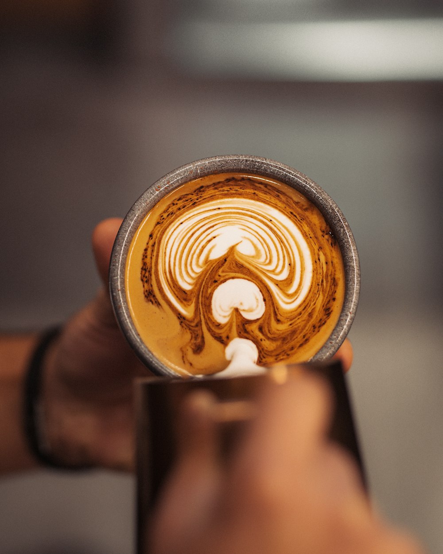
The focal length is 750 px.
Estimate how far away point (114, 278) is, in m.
0.24
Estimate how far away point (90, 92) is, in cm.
39.5
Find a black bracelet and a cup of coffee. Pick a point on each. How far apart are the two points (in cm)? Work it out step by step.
Black bracelet: at (36, 405), depth ≈ 35.5 cm
Cup of coffee: at (234, 270), depth ≈ 26.5 cm
Gap in the image plane ≈ 11.2 cm
Depth gap = 35.5 - 26.5 = 9.0 cm
Straight-line distance = √(gap in the image plane² + depth gap²) = √(11.2² + 9.0²) = 14.4 cm
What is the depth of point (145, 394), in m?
0.22
